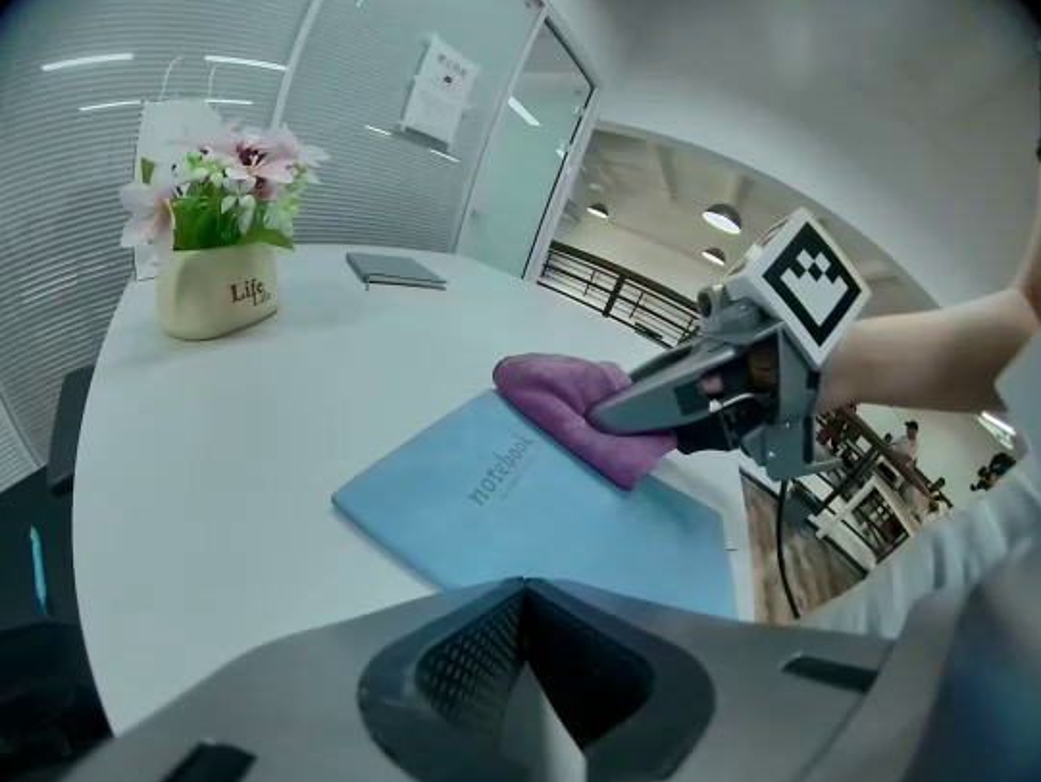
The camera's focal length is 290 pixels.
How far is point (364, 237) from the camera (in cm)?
113.5
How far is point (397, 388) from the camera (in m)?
0.211
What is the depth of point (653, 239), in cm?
348.7
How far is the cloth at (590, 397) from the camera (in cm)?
21.6
